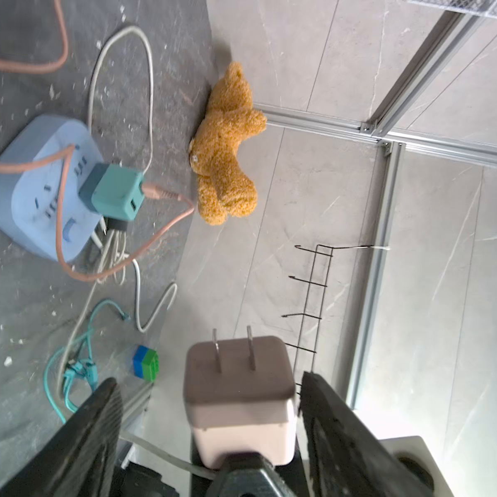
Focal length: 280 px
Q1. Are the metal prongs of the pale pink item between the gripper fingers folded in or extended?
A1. Extended

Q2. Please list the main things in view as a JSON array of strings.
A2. ["blue power strip", "teal charger", "pale pink charger", "orange-brown plush toy", "cables", "blue and green block", "black wire rack", "metal frame", "black gripper fingers"]

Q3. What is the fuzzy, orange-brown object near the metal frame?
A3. A plush toy

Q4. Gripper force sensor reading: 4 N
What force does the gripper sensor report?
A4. 4 N

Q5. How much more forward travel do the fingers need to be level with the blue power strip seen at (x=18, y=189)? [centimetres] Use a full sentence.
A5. The fingertips would draw even with the blue power strip seen at (x=18, y=189) after a forward move of 11.9 cm.

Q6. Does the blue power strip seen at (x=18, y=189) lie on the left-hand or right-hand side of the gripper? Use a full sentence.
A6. To center on the blue power strip seen at (x=18, y=189), the arm must translate left.

